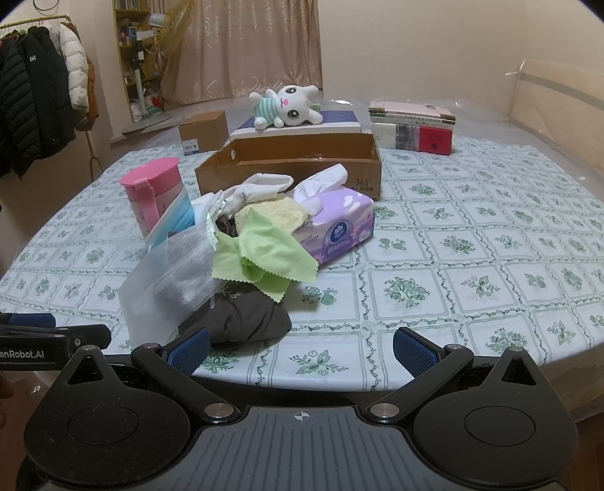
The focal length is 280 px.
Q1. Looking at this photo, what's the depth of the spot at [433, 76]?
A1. about 48.0 inches

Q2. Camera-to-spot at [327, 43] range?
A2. about 46.4 inches

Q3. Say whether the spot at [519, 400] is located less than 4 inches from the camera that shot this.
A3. yep

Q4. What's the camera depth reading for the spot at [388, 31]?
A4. about 42.9 inches

